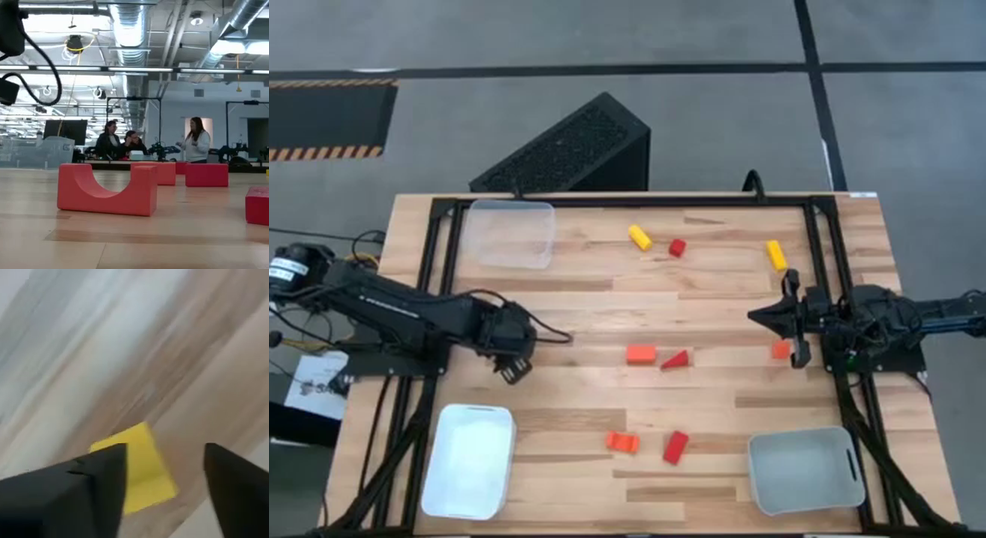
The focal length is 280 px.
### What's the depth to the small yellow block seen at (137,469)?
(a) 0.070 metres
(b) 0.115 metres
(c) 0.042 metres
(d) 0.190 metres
(b) 0.115 metres

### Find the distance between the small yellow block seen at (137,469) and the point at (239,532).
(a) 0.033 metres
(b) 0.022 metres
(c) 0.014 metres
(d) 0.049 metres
(d) 0.049 metres

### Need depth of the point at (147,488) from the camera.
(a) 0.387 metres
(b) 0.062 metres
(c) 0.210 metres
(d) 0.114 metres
(d) 0.114 metres

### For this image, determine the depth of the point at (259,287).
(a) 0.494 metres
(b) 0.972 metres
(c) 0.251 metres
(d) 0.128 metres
(d) 0.128 metres

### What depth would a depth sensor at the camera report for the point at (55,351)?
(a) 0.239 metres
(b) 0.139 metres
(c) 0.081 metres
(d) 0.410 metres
(b) 0.139 metres

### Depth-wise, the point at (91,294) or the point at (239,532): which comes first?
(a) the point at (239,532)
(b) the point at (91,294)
(a) the point at (239,532)

